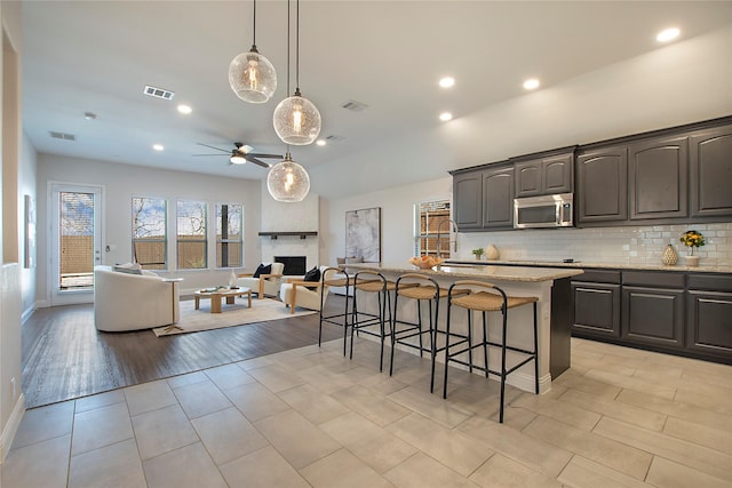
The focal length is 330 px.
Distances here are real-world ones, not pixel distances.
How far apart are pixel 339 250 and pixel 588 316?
596 cm

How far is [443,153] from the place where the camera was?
5859 millimetres

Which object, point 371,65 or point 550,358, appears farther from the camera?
point 371,65

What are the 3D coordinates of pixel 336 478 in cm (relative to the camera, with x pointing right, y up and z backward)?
(-16, -125, -178)

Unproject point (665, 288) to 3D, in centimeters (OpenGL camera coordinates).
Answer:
(324, -48, -363)

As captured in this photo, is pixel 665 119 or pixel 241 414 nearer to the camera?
pixel 241 414

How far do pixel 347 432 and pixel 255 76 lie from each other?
245cm

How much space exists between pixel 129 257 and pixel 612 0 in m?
9.44

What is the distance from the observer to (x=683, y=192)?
144 inches

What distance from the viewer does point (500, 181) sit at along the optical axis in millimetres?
5273

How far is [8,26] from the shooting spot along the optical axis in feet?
7.09

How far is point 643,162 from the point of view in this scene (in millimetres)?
3912

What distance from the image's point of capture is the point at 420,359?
11.8 feet

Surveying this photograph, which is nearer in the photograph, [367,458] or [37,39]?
[367,458]

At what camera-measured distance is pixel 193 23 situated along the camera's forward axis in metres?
2.88

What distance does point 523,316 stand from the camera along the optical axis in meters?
2.87

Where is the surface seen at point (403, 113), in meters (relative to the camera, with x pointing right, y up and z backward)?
(0.54, 1.89, -4.86)

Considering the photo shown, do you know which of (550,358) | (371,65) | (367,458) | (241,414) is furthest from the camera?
(371,65)

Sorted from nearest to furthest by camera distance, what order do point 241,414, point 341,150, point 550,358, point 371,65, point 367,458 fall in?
point 367,458 → point 241,414 → point 550,358 → point 371,65 → point 341,150

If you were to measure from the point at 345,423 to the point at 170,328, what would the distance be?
3647mm

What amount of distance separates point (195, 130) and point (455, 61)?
427 centimetres

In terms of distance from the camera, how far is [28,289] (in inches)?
229

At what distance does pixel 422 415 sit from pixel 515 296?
4.12 ft
